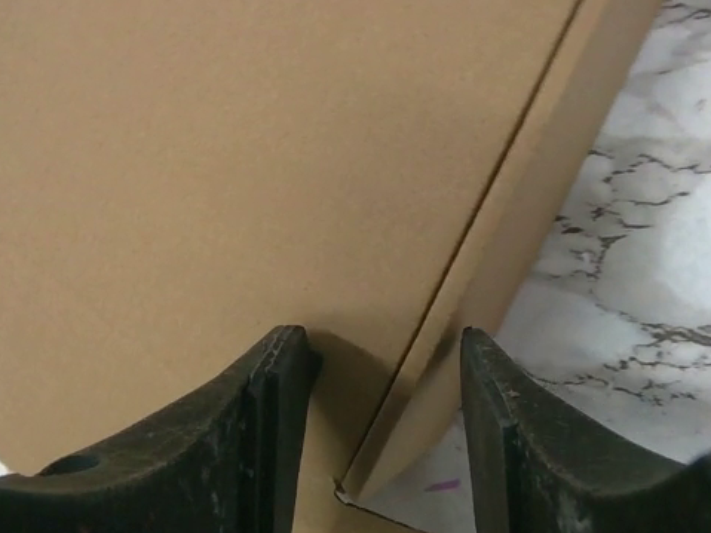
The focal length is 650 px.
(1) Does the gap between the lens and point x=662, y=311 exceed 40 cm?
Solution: no
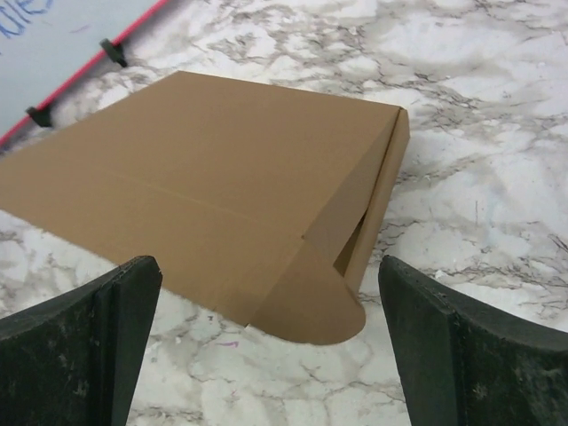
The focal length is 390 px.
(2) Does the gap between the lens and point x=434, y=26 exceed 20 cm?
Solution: yes
